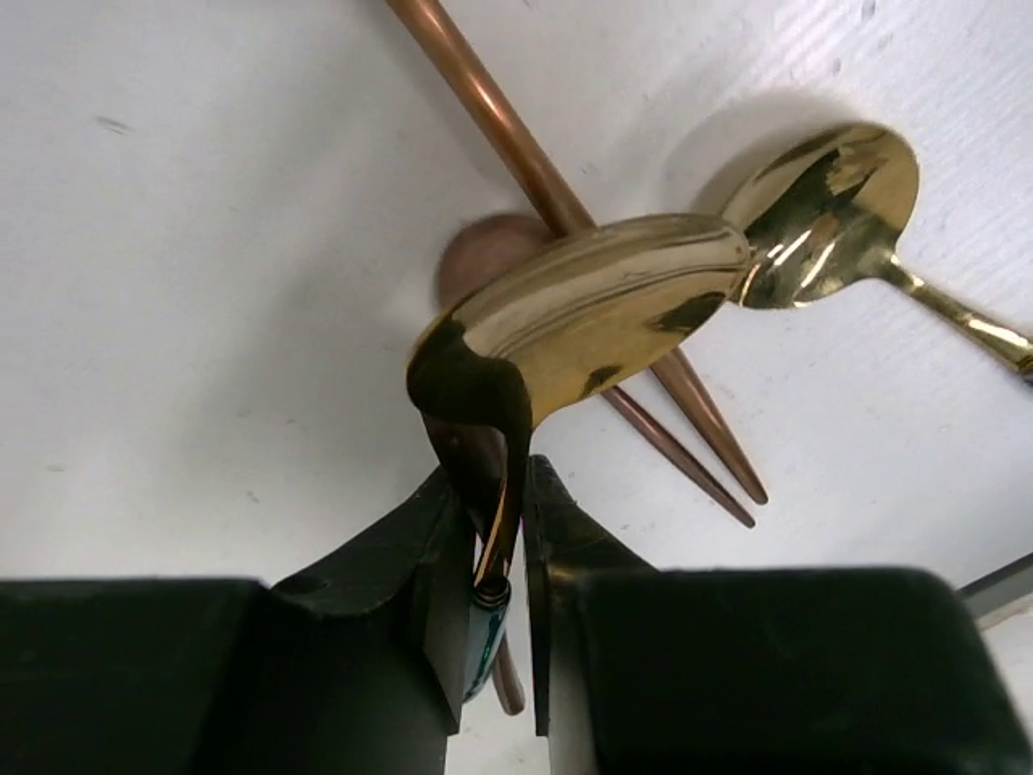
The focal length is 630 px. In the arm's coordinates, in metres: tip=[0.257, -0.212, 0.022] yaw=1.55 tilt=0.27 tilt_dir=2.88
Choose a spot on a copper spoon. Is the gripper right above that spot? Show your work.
Copper spoon: at (675, 372)
Going straight down, the gripper lands at: (496, 465)
Error right in the picture ~ 0.042 m
Error up in the picture ~ 0.020 m
Picture right, in the arm's axes = (cos(yaw), sin(yaw)) = (cos(1.55), sin(1.55)) = (0.021, 1.000)
Picture up, in the arm's axes = (-sin(yaw), cos(yaw)) = (-1.000, 0.021)
Move = error right * picture right + error up * picture up = 0.042 * (0.021, 1.000) + 0.020 * (-1.000, 0.021) = (-0.019, 0.042) m
Target = tip + move = (0.257, -0.212) + (-0.019, 0.042) = (0.238, -0.170) m
Length of the move = sqrt((-0.019)**2 + 0.042**2) = 0.046 m
Lined up (within 0.02 m)? 0.046 >= 0.02, so no
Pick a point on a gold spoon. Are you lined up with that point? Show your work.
Gold spoon: at (823, 217)
Going straight down, the gripper lands at: (496, 465)
Error right in the picture ~ 0.065 m
Error up in the picture ~ 0.057 m
Picture right, in the arm's axes = (cos(yaw), sin(yaw)) = (cos(1.55), sin(1.55)) = (0.021, 1.000)
Picture up, in the arm's axes = (-sin(yaw), cos(yaw)) = (-1.000, 0.021)
Move = error right * picture right + error up * picture up = 0.065 * (0.021, 1.000) + 0.057 * (-1.000, 0.021) = (-0.056, 0.066) m
Target = tip + move = (0.257, -0.212) + (-0.056, 0.066) = (0.201, -0.146) m
Length of the move = sqrt((-0.056)**2 + 0.066**2) = 0.087 m
Lined up (within 0.02 m)? 0.087 >= 0.02, so no
